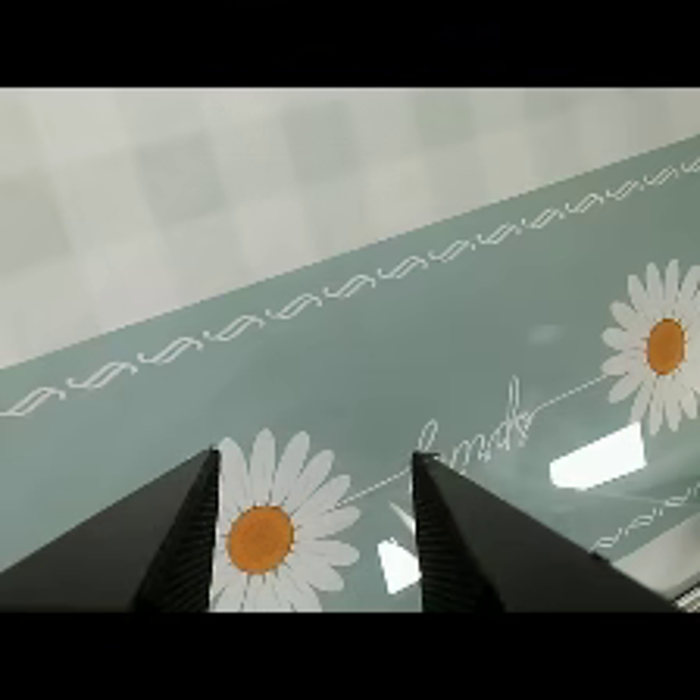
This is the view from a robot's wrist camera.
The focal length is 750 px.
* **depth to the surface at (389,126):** 40.4 cm
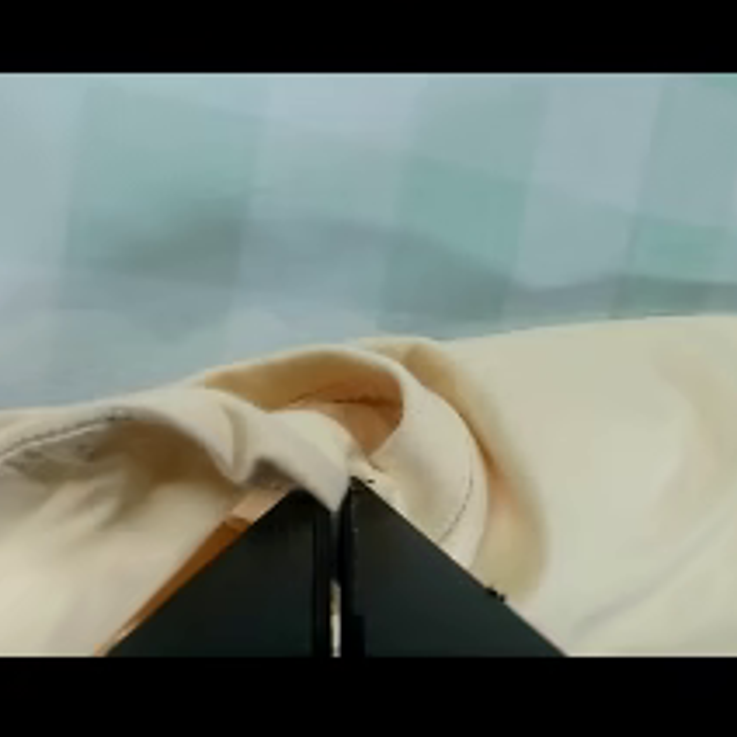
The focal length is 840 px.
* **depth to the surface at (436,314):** 22.0 cm
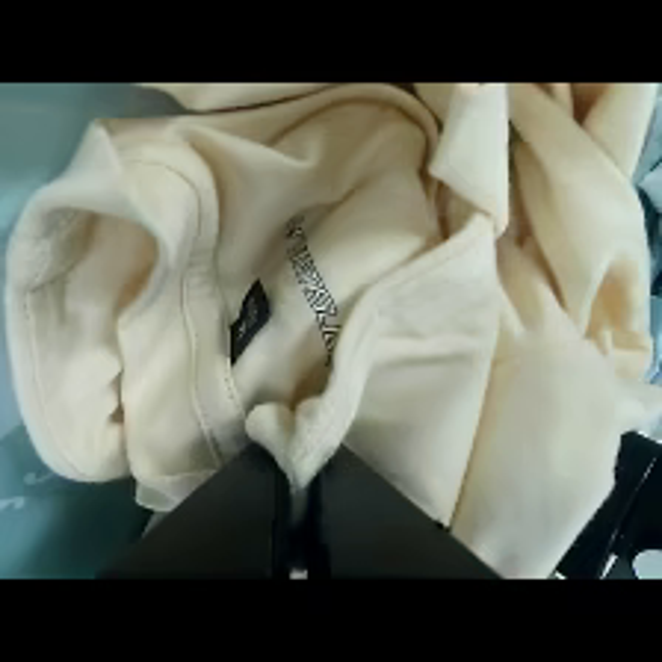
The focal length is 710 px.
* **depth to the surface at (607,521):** 49.9 cm
